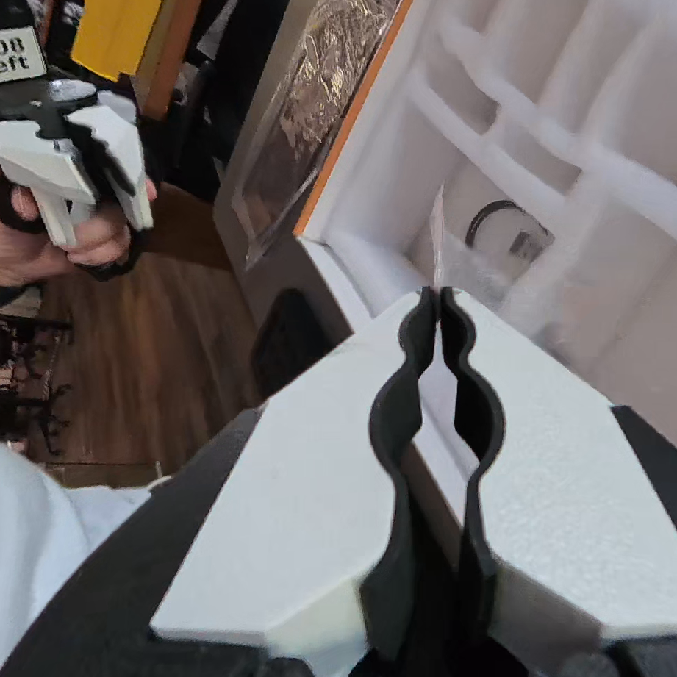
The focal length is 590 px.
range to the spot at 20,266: 17 inches
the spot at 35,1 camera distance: 216 inches
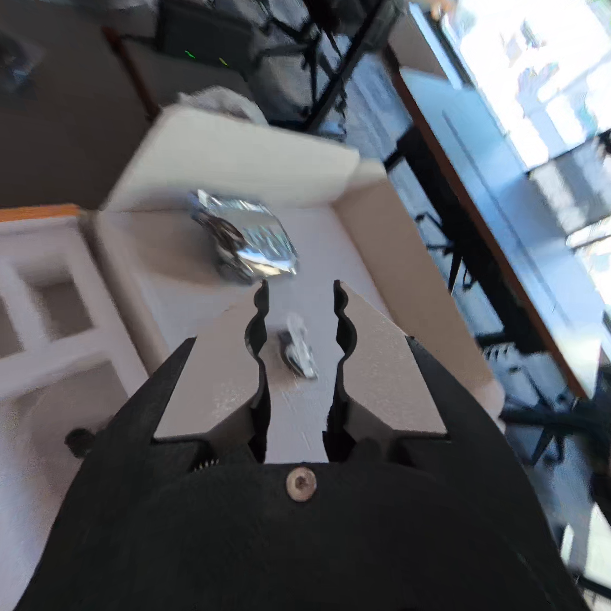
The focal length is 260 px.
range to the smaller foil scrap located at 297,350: 8 inches
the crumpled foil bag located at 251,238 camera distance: 8 inches
